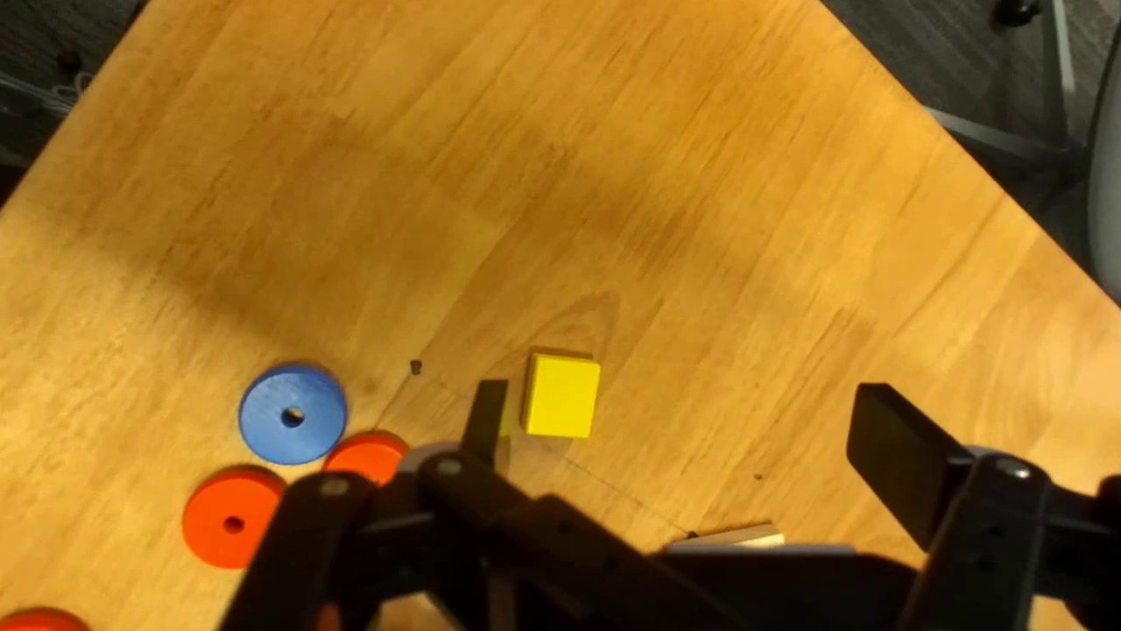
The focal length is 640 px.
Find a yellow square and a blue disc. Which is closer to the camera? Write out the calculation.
Yellow square: pixel (562, 375), depth ≈ 26.8 cm
Blue disc: pixel (293, 404), depth ≈ 24.1 cm
Comparison: 24.1 < 26.8
Closer to the camera: blue disc
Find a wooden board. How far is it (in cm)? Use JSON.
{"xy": [360, 185], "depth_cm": 24.5}
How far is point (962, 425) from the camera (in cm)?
34.1
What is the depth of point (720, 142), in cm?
28.1
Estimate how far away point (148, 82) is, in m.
0.222
